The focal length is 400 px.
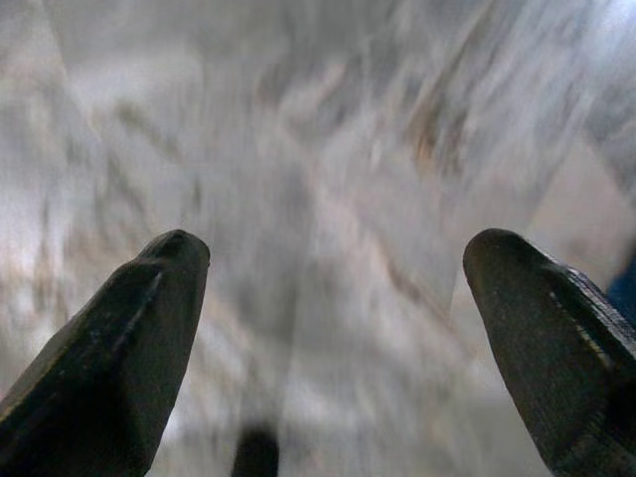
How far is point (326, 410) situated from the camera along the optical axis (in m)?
0.637

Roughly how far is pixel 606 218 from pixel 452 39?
0.485 meters

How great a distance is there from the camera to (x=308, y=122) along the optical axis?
31.28 inches

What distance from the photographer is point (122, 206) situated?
0.727 metres

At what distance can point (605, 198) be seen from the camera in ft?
2.624

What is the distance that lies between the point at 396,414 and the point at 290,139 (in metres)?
0.518

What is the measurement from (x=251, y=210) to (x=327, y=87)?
30.4 centimetres

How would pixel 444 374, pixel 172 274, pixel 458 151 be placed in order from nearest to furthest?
pixel 172 274 < pixel 444 374 < pixel 458 151

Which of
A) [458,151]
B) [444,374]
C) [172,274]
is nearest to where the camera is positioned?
[172,274]

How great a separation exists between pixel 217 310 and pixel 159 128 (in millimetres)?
373

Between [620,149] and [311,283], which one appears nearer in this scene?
[311,283]

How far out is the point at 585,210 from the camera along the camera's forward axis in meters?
0.786

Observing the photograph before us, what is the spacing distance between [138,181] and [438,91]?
0.615 metres

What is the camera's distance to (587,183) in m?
0.801

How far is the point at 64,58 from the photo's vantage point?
32.84 inches

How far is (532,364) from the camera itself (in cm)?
7.4

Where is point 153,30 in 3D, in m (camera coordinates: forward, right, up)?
(0.871, -0.352, 0.432)

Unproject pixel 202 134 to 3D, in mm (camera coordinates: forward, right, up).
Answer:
(779, -221, 186)

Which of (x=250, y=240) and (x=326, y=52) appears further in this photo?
(x=326, y=52)

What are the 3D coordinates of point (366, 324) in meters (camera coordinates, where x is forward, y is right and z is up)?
(0.676, 0.081, -0.155)

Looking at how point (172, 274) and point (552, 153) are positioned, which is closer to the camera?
point (172, 274)

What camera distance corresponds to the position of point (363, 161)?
770mm

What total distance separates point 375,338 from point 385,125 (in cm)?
40.8
